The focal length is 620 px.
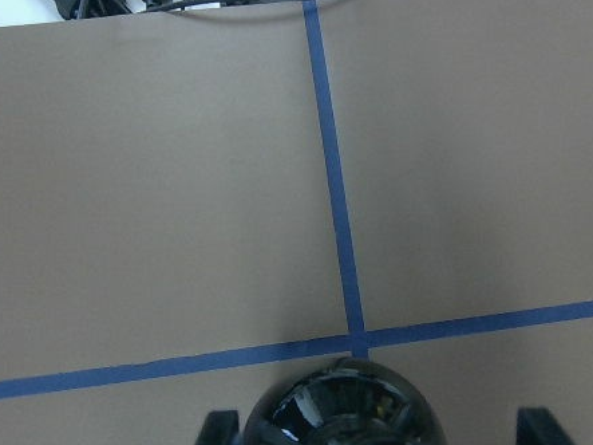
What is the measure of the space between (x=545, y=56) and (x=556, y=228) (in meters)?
0.125

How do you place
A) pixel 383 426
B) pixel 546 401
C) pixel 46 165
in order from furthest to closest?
pixel 46 165 > pixel 546 401 > pixel 383 426

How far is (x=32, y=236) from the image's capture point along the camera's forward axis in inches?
15.32

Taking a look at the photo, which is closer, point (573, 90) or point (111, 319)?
point (111, 319)

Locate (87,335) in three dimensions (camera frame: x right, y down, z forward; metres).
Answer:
(-0.122, 0.066, 0.372)

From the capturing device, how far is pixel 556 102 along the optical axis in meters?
0.414

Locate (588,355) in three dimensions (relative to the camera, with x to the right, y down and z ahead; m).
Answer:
(0.176, 0.081, 0.367)

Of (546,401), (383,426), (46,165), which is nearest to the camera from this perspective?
(383,426)

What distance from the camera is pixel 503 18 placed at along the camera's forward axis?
432mm

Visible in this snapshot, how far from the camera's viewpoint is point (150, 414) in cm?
35.9

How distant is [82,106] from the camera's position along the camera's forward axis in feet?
1.356

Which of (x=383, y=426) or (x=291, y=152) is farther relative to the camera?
(x=291, y=152)

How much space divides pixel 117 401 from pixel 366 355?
0.146 meters

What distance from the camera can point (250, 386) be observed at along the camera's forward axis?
0.363 meters

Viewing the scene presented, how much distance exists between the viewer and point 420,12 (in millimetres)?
434

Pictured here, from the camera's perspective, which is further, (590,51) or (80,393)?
(590,51)

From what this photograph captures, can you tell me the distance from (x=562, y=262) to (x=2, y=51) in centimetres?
39.4

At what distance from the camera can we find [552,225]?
1.280 feet

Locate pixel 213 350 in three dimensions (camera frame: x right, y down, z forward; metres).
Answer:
(-0.049, 0.075, 0.369)

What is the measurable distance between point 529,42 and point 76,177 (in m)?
0.320

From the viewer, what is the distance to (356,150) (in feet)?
1.328

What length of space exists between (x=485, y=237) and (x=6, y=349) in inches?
11.64

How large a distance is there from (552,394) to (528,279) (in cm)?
6.9
